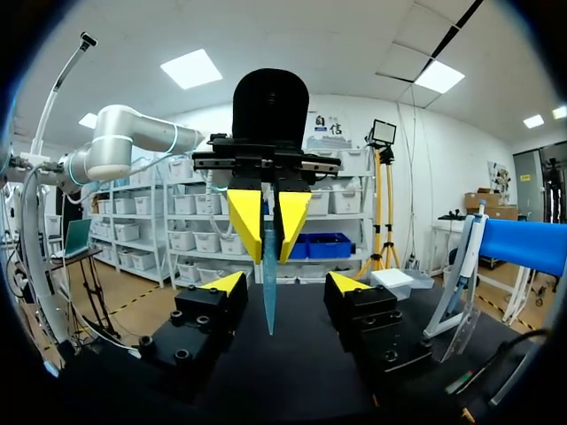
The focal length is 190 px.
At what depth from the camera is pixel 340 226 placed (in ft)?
7.525

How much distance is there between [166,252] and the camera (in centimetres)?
210.1

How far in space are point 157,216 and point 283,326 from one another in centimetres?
232.1

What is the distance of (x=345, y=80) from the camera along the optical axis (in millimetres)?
1926

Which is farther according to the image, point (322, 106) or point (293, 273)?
point (322, 106)

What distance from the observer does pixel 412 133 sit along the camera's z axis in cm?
221.1

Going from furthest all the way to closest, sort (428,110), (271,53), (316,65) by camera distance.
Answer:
(428,110) > (316,65) > (271,53)

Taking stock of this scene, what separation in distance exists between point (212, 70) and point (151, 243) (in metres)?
2.437

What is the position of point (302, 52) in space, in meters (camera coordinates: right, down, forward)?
(0.162, -1.632, 1.477)

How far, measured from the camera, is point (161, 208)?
2.208m

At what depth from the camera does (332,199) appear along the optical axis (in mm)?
1778

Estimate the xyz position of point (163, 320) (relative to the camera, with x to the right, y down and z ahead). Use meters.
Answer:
(-1.166, 1.069, 1.227)

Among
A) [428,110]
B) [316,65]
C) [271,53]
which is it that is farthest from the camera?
[428,110]

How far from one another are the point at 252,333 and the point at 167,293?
2105mm

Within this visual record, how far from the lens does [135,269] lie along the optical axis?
1996 mm

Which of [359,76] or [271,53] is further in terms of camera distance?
[359,76]

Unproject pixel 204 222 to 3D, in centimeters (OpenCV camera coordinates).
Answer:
(-114.5, 22.0, 239.7)

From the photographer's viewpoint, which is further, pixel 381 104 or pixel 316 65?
pixel 381 104

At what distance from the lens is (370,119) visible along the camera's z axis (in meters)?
2.261

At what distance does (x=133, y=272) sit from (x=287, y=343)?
9.569 ft

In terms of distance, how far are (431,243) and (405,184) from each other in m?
0.985

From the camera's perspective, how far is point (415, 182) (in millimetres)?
2220

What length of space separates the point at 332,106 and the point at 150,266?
3554 millimetres
